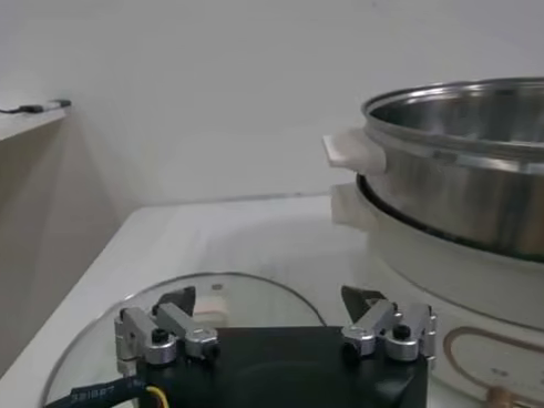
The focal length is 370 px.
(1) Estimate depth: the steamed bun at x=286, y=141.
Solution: not visible
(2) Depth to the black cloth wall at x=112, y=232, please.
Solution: no black cloth wall in this image
